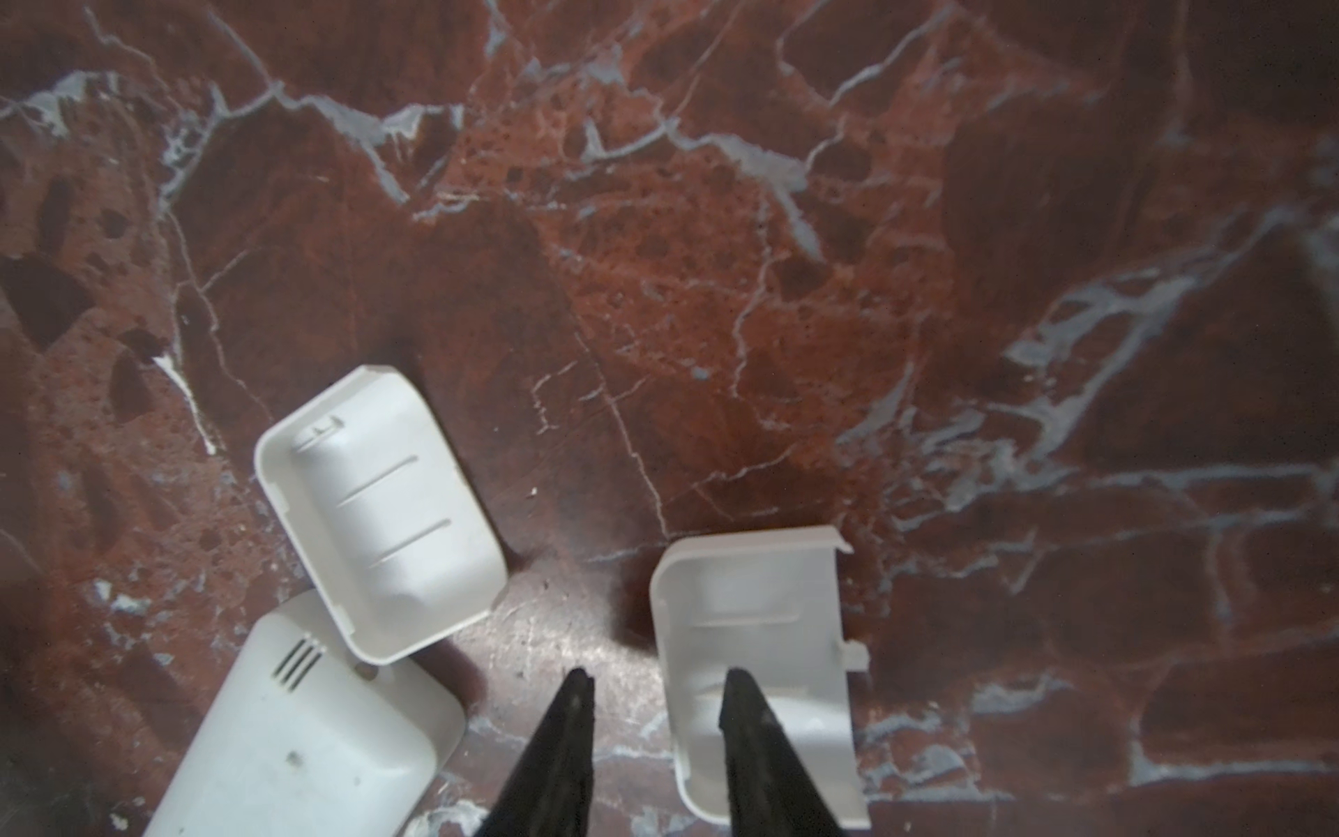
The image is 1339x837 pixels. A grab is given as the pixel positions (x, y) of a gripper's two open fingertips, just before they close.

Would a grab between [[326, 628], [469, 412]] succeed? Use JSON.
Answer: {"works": false, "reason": "blocked"}

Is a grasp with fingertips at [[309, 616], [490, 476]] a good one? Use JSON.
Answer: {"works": false, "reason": "blocked"}

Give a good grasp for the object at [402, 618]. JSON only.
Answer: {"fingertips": [[246, 503], [579, 535]]}

